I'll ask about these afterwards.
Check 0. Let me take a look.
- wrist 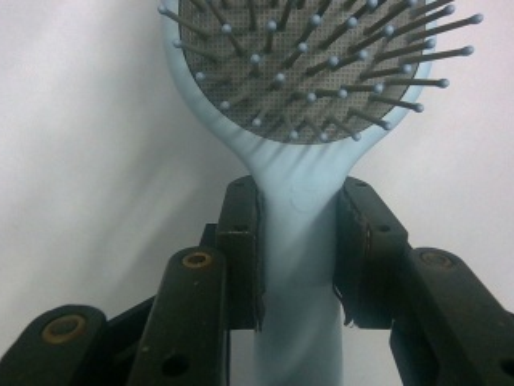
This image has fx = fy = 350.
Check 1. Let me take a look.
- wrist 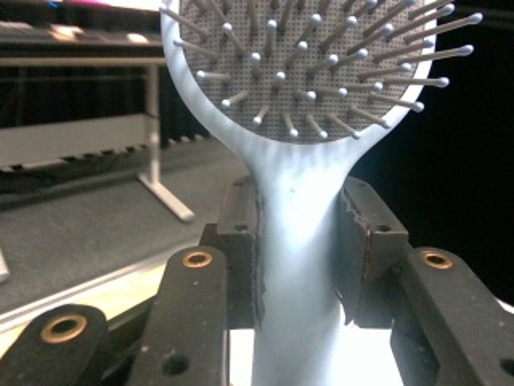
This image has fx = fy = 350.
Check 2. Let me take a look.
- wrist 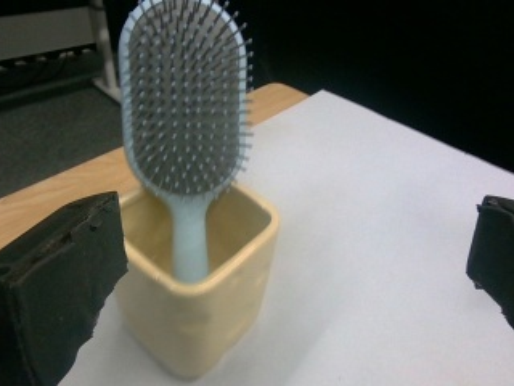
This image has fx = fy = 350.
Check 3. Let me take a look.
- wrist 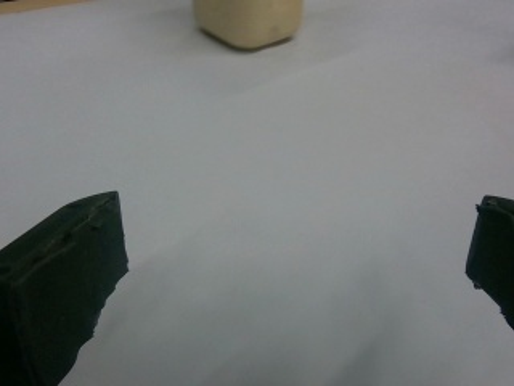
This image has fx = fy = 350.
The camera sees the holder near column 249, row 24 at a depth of 28.8 centimetres.
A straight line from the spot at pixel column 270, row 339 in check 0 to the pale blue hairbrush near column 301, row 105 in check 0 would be 6.2 centimetres long.
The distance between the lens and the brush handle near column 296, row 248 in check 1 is 9.1 centimetres.
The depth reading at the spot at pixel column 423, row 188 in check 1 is 76.6 centimetres.
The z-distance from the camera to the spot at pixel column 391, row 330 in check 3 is 14.5 centimetres.
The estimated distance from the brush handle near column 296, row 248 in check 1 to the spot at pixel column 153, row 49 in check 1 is 110.0 centimetres.
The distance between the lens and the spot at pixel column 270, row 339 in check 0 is 9.2 centimetres.
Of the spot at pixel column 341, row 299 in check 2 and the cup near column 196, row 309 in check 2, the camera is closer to the cup near column 196, row 309 in check 2.
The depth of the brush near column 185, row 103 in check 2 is 18.9 centimetres.
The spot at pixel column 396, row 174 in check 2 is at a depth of 44.3 centimetres.
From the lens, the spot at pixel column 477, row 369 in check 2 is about 26.6 centimetres away.
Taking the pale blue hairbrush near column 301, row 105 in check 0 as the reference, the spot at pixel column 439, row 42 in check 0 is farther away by 6.4 centimetres.
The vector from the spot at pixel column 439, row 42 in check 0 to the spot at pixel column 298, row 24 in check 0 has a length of 10.1 centimetres.
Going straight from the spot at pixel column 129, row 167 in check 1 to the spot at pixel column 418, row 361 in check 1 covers 212.4 centimetres.
